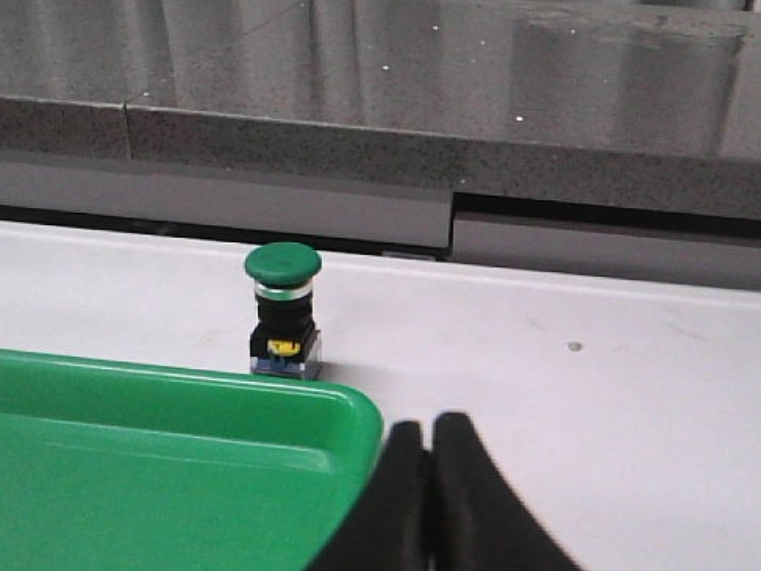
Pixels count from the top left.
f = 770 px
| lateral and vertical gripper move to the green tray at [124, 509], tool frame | 0.133 m to the left; 0.145 m down |
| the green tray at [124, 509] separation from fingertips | 0.264 m |
